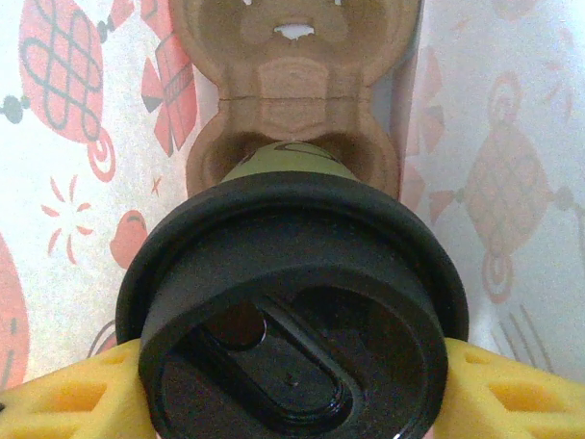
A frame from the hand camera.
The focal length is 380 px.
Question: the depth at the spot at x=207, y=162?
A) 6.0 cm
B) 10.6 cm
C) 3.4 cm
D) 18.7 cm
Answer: D) 18.7 cm

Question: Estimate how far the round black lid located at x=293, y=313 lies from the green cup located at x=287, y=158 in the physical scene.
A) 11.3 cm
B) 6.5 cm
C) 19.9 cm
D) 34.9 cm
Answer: B) 6.5 cm

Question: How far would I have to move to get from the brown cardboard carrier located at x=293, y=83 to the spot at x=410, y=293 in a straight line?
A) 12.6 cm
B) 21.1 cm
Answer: A) 12.6 cm

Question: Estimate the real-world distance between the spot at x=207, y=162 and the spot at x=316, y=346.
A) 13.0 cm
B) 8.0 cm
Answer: A) 13.0 cm

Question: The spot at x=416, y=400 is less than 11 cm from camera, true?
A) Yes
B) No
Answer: A) Yes

